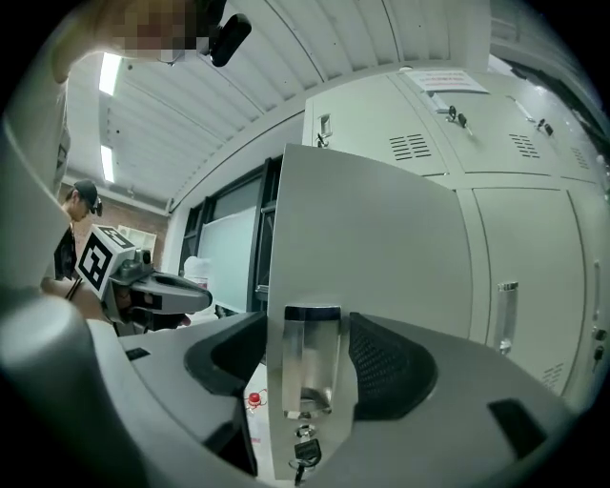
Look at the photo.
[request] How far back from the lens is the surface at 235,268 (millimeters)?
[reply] 1580 mm
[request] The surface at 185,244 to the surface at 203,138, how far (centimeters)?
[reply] 226.1 cm
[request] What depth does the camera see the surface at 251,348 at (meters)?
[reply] 0.071 m
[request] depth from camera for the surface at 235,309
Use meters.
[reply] 1.469 m
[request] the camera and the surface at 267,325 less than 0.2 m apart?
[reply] yep
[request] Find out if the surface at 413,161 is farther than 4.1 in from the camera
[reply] yep
